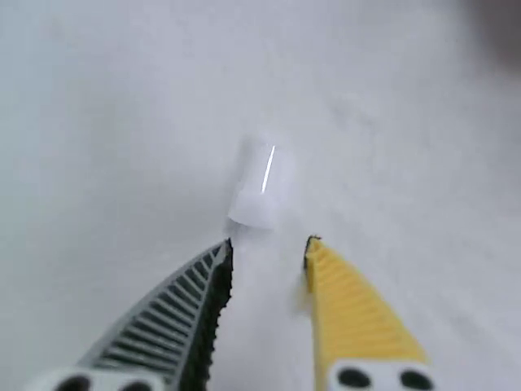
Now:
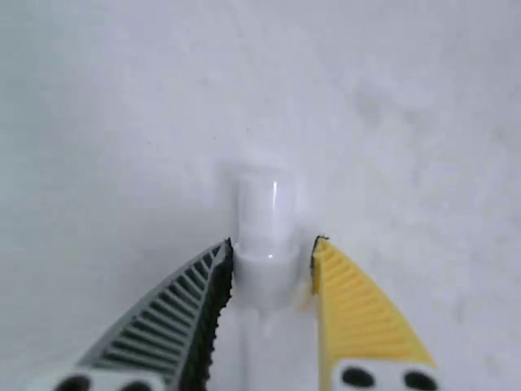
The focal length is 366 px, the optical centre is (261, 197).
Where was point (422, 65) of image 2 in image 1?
[373, 94]
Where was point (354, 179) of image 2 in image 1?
[327, 161]
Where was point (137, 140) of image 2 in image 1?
[198, 123]
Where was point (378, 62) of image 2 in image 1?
[347, 89]
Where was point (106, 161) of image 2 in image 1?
[177, 135]
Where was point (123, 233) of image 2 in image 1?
[178, 183]
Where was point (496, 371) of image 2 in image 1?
[418, 318]
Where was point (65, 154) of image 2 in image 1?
[154, 128]
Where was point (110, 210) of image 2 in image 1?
[173, 167]
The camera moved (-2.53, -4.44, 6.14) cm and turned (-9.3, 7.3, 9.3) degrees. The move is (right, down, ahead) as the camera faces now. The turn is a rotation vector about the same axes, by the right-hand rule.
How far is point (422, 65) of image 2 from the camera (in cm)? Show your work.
Same point in image 1: (373, 94)
Lens distortion: small
Corrected for the turn = (373, 94) rotated by (9.3, -7.3, -9.3) degrees = (306, 16)
Parallax in x = 306 - 422 = -116 px
Pixels from centre = 306 - 261 = 45 px
Depth = (focal length * move right - pixels from centre * move ahead) / parallax = (366 * (-2.53) - 45 * 6.14) / (-116) = (-925.98 - 276.3) / (-116) = -1202.28 / (-116) = 10.4 cm
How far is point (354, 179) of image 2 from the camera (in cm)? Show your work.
Same point in image 1: (327, 161)
Lens distortion: small
Corrected for the turn = (327, 161) rotated by (9.3, -7.3, -9.3) degrees = (269, 94)
Parallax in x = 269 - 354 = -85 px
Pixels from centre = 269 - 261 = 8 px
Depth = (focal length * move right - pixels from centre * move ahead) / parallax = (366 * (-2.53) - 8 * 6.14) / (-85) = (-925.98 - 49.12) / (-85) = -975.1 / (-85) = 11.5 cm
